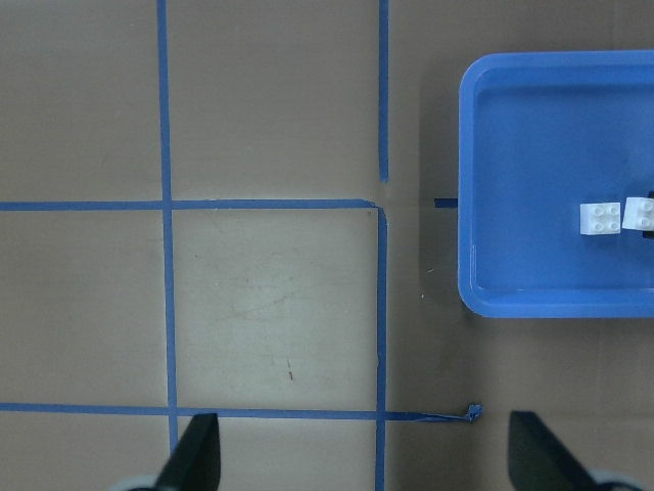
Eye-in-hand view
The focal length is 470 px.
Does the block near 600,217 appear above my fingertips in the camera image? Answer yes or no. Yes.
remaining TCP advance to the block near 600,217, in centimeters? 33.8 centimeters.
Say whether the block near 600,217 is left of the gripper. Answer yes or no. No.
